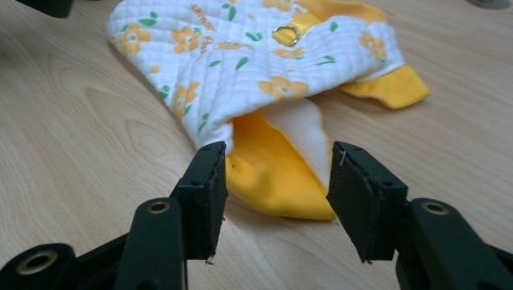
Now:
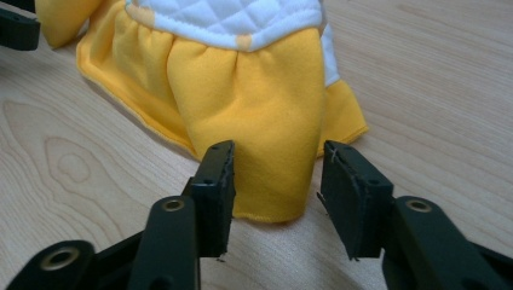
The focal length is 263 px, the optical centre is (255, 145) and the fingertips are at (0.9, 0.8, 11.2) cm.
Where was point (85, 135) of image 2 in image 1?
[159, 122]
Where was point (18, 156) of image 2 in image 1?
[105, 132]
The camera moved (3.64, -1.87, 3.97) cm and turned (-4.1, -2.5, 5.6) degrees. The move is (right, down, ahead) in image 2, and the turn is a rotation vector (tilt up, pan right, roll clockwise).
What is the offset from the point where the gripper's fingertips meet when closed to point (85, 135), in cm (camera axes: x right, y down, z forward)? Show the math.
Match in image 1: (159, 122)
Lens distortion: small
With the camera's turn undone = (159, 122) rotated by (4.1, 2.5, -5.6) degrees = (168, 112)
Disparity in x = 168 − 85 = 83 px
Pixels from centre = 168 − 255 = -87 px
Depth = (focal length × move right − pixels from centre × move ahead) ÷ disparity = (263 × 3.64 − (-87) × 3.97) ÷ 83 = (957.32 − (-345.39)) ÷ 83 = 1302.71 ÷ 83 = 15.7 cm
Right of the camera = (x − centre x) × depth ÷ focal length = (85 − 255) × 15.7 ÷ 263 = -10.1 cm
Down from the camera = (y − centre y) × depth ÷ focal length = (135 − 145) × 15.7 ÷ 263 = -0.6 cm
From the fingertips = (right, down, depth) − fingertips = (-10.1, -0.6, 15.7) − (0.9, 0.8, 11.2) = (-11.0, -1.4, 4.5) cm
Would closing now pinch that exact spot? no
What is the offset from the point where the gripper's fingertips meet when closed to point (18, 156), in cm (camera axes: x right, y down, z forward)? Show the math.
Match in image 1: (105, 132)
Lens distortion: small
With the camera's turn undone = (105, 132) rotated by (4.1, 2.5, -5.6) degrees = (118, 128)
Disparity in x = 118 − 18 = 100 px
Pixels from centre = 118 − 255 = -137 px
Depth = (focal length × move right − pixels from centre × move ahead) ÷ disparity = (263 × 3.64 − (-137) × 3.97) ÷ 100 = (957.32 − (-543.89)) ÷ 100 = 1501.21 ÷ 100 = 15.0 cm
Right of the camera = (x − centre x) × depth ÷ focal length = (18 − 255) × 15.0 ÷ 263 = -13.5 cm
Down from the camera = (y − centre y) × depth ÷ focal length = (156 − 145) × 15.0 ÷ 263 = 0.6 cm
From the fingertips = (right, down, depth) − fingertips = (-13.5, 0.6, 15.0) − (0.9, 0.8, 11.2) = (-14.4, -0.2, 3.8) cm
Would closing now pinch that exact spot? no
